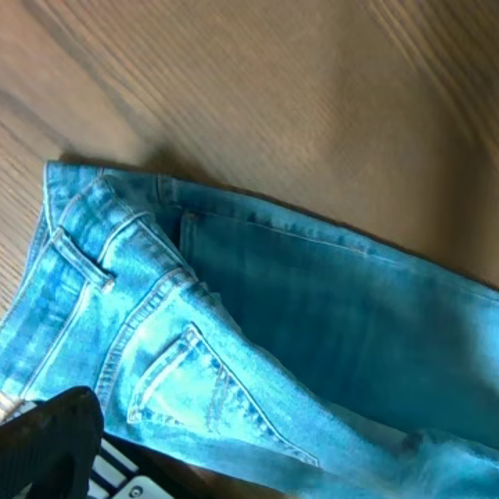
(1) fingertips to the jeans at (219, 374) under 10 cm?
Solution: No.
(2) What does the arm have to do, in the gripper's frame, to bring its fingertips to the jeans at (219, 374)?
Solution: 6.1 cm to the left, then 12.6 cm down, then 15.1 cm forward.
